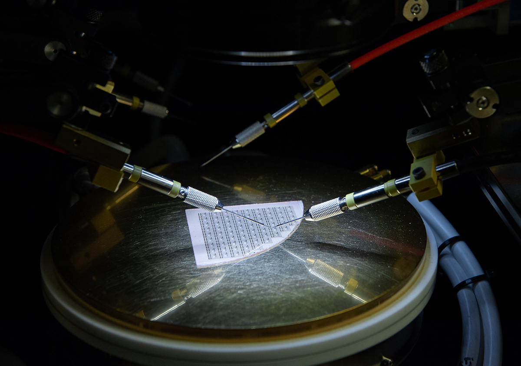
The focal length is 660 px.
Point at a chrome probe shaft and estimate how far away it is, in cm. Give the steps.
Pixel: (176, 190)
Edges: (122, 169), (269, 227)
Size in pixels = sqrt((269 - 122)^2 + (227 - 169)^2) = 158 px
Real size: about 6.4 cm
Distance from the camera = focal length * real size / size in pixels = 660 * 6.4 / 158 = 26.7 cm
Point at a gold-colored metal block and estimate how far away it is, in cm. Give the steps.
Pixel: (92, 147)
Edges: (57, 134), (127, 160)
Size in pixels = sqrt((127 - 57)^2 + (160 - 134)^2) = 75 px
Real size: about 2.7 cm
Distance from the camera = focal length * real size / size in pixels = 660 * 2.7 / 75 = 23.8 cm
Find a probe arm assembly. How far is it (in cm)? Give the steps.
Pixel: (374, 194)
Edges: (305, 216), (456, 166)
Size in pixels = sqrt((456 - 305)^2 + (216 - 166)^2) = 159 px
Real size: about 6.2 cm
Distance from the camera = focal length * real size / size in pixels = 660 * 6.2 / 159 = 25.7 cm
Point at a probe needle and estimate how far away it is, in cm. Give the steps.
Pixel: (245, 217)
Edges: (221, 208), (273, 227)
Size in pixels = sqrt((273 - 221)^2 + (227 - 208)^2) = 55 px
Real size: about 2.4 cm
Distance from the camera = focal length * real size / size in pixels = 660 * 2.4 / 55 = 28.8 cm
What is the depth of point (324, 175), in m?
0.332
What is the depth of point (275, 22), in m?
0.204
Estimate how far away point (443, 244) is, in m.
0.310
